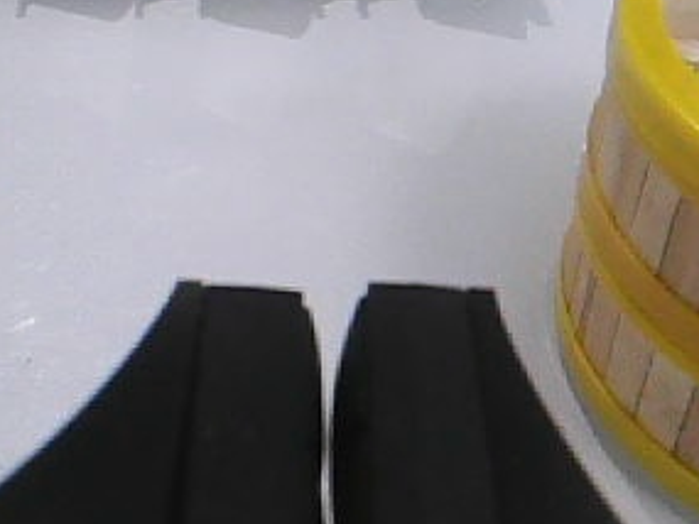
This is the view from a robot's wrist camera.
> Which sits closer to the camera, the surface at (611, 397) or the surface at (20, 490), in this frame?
the surface at (20, 490)
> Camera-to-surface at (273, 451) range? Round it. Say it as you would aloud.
nine centimetres
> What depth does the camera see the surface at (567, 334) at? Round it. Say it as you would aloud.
forty-six centimetres
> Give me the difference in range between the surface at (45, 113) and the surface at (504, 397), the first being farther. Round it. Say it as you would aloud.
forty-seven centimetres
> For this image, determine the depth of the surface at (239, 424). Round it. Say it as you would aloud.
nine centimetres
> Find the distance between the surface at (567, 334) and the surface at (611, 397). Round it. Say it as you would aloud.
three centimetres
